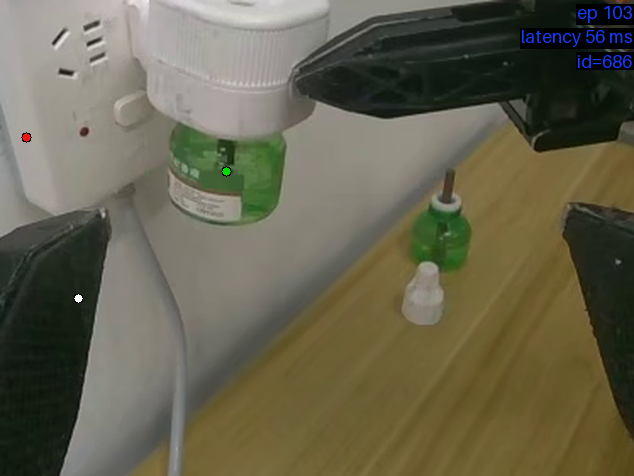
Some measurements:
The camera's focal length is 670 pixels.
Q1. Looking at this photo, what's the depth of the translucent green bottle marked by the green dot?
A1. 209 mm

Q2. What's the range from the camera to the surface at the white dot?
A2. 86 mm

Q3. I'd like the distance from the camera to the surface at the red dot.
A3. 209 mm

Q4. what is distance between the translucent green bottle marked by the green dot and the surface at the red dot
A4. 66 mm

